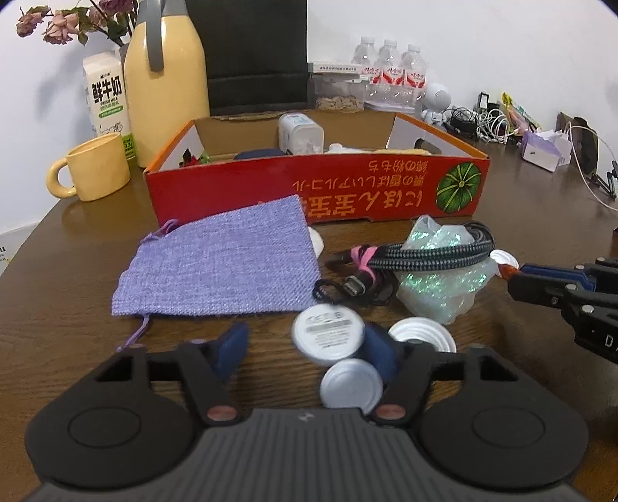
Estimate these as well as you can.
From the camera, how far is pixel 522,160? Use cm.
53.0cm.

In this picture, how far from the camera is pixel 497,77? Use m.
0.624m.

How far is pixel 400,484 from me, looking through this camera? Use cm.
3.8cm.

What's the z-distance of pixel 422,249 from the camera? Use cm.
15.4cm.

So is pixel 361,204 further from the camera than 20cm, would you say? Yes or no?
Yes.

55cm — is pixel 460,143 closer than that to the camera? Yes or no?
Yes.

